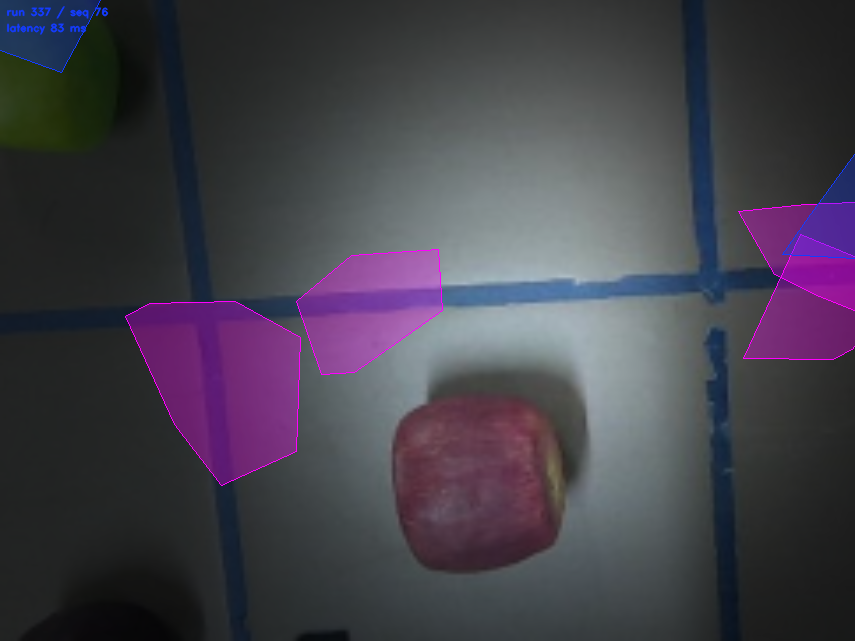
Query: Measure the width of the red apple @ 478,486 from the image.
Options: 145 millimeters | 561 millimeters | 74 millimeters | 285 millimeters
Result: 74 millimeters
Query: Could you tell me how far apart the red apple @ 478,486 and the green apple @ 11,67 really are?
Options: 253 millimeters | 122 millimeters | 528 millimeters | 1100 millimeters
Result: 253 millimeters
